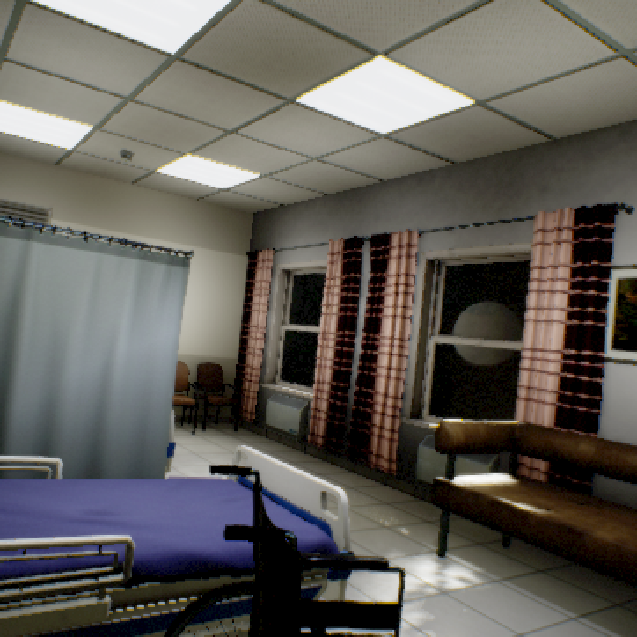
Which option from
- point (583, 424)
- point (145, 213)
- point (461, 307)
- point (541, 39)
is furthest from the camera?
point (145, 213)

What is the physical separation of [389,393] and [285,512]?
3.32 m

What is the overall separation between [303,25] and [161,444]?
2.73 m

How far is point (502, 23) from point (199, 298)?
589cm

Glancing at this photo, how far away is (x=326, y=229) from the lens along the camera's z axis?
726cm

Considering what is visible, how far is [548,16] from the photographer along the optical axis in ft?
10.4

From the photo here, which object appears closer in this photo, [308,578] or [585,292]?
[308,578]

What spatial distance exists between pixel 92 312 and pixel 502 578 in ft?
10.3

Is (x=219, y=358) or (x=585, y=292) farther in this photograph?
(x=219, y=358)

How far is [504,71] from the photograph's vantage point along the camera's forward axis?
380 cm

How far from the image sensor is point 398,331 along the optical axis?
580 cm

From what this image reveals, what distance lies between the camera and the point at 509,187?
5.22 metres

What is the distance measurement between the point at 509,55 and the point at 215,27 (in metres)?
1.82

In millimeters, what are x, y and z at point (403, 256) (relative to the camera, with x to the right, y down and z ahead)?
(843, -637, 5869)

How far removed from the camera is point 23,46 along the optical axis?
3848 millimetres

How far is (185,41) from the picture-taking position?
3.65 m

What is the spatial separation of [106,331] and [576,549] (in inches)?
116

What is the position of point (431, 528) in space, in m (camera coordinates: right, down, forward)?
(0.90, 1.71, 4.70)

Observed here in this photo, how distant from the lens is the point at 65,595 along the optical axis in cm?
171

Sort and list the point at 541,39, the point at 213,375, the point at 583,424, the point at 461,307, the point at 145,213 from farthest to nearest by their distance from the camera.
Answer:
the point at 213,375
the point at 145,213
the point at 461,307
the point at 583,424
the point at 541,39

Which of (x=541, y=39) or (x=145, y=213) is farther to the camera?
(x=145, y=213)

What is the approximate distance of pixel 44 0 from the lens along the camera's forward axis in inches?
129

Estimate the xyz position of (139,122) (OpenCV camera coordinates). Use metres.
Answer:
(-1.70, -1.86, 5.18)
